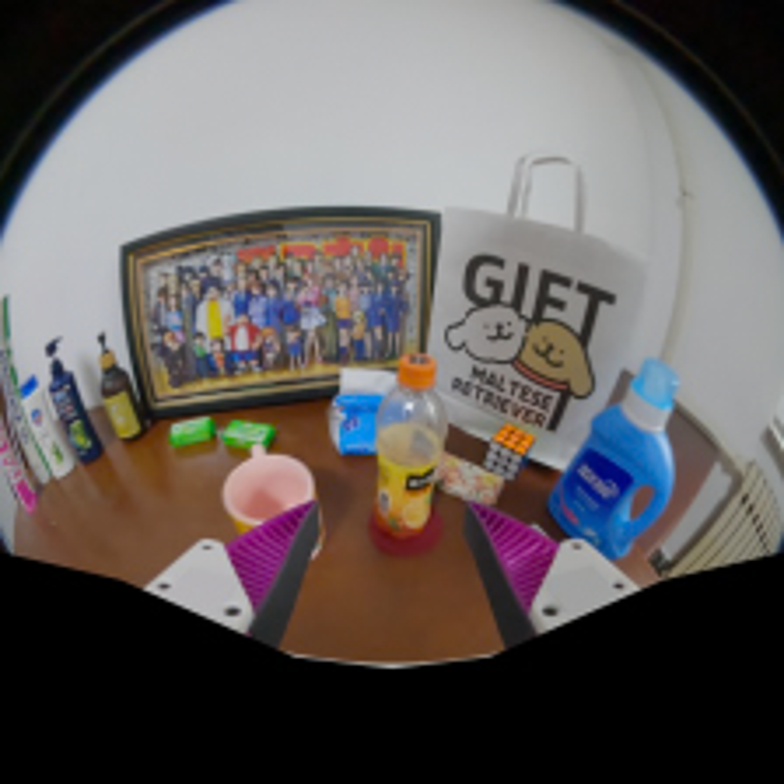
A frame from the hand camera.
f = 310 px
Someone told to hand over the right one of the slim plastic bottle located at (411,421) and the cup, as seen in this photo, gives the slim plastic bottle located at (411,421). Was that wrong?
no
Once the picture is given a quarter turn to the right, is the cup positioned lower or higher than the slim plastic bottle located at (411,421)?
higher
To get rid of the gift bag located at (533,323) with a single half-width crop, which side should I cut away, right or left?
right
